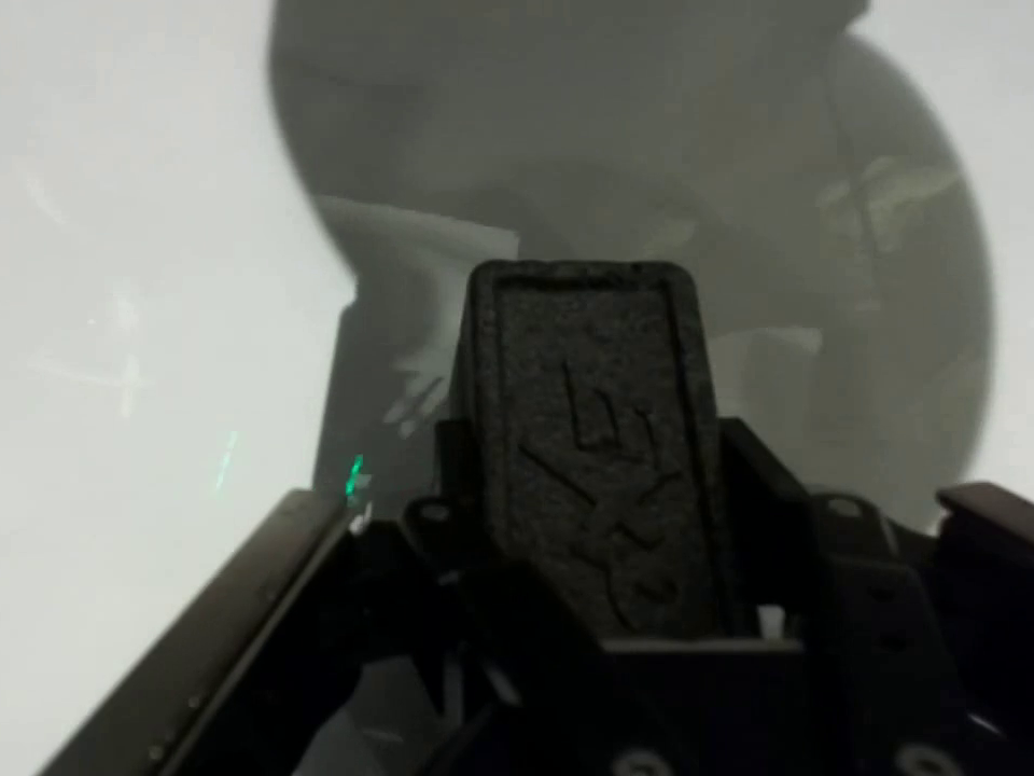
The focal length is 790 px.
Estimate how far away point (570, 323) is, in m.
0.160
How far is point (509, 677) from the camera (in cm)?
8.3
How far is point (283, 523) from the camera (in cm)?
11.6
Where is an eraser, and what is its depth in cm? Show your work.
Location: (594, 356)
Opposite edges: (479, 453), (716, 444)
Apparent size = sqrt((716 - 479)^2 + (453 - 444)^2) = 237 px
Actual size ≈ 4.4 cm
Depth = focal length * actual size / apparent size = 790 * 4.4 / 237 = 14.7 cm
